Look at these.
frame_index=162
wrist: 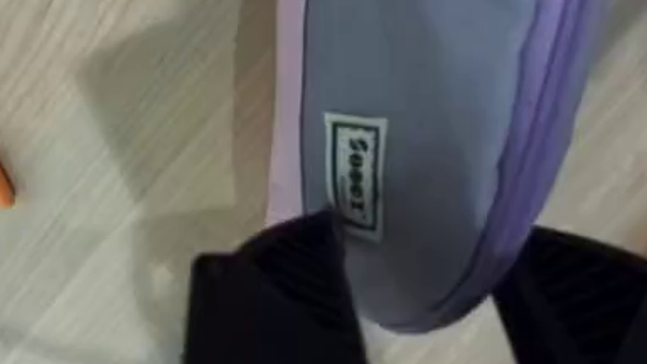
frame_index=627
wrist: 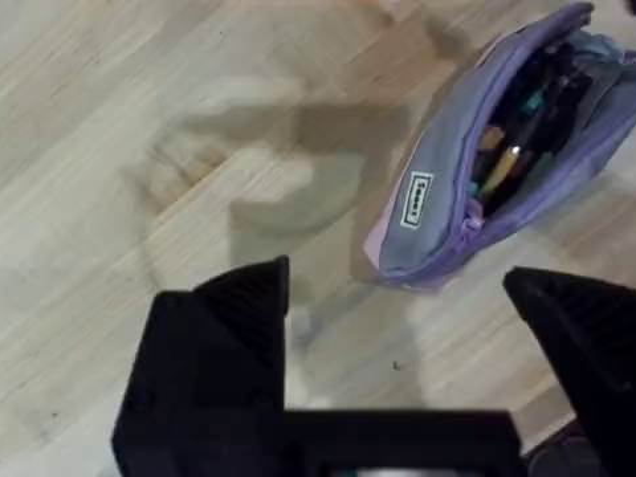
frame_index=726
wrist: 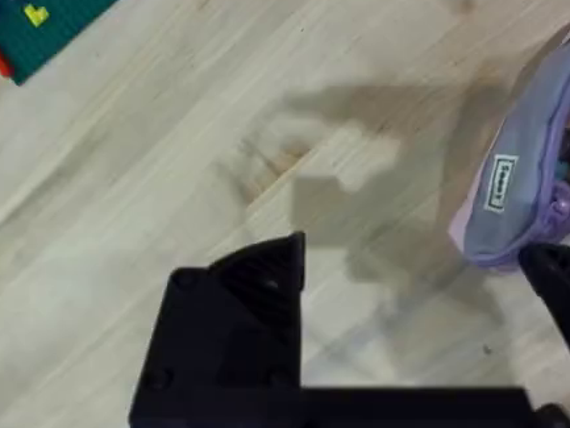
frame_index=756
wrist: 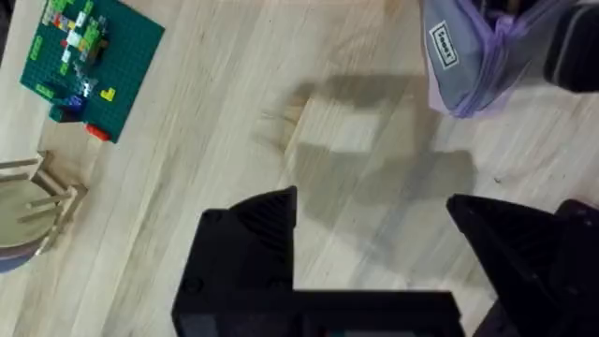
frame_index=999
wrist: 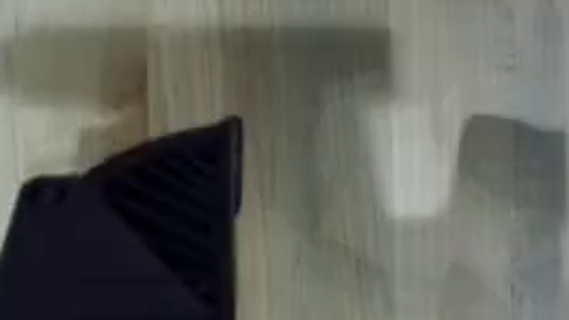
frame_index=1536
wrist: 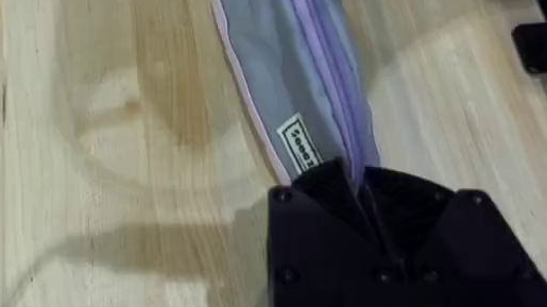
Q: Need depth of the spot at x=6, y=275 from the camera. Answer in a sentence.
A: The camera's distance to the spot at x=6, y=275 comes out to 9.2 inches.
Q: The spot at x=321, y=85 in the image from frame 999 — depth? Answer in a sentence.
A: The distance from the camera to the spot at x=321, y=85 in the image from frame 999 is 11.8 inches.
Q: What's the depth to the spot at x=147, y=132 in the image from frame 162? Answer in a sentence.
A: Measured from the camera, the spot at x=147, y=132 in the image from frame 162 is 8.9 inches away.
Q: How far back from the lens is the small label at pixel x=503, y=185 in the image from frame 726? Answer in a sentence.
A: The small label at pixel x=503, y=185 in the image from frame 726 is at a depth of 12.4 inches.
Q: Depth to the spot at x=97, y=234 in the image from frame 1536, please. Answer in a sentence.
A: Relative to the camera, the spot at x=97, y=234 in the image from frame 1536 sits at a depth of 9.8 inches.
